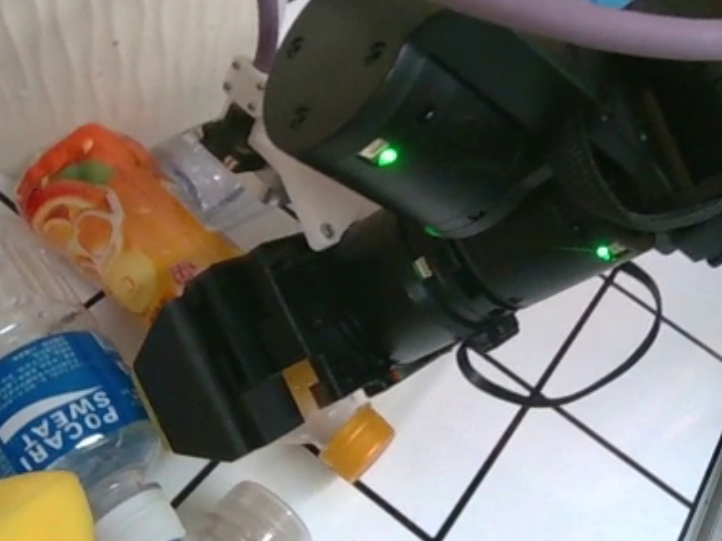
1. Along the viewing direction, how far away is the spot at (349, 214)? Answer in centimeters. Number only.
26.9
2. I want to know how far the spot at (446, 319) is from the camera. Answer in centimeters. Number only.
25.3
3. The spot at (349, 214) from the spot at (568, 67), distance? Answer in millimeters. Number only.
116
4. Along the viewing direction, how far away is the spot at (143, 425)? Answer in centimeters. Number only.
30.2
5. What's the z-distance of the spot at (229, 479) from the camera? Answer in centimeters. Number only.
34.5
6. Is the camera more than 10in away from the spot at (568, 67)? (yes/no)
No.
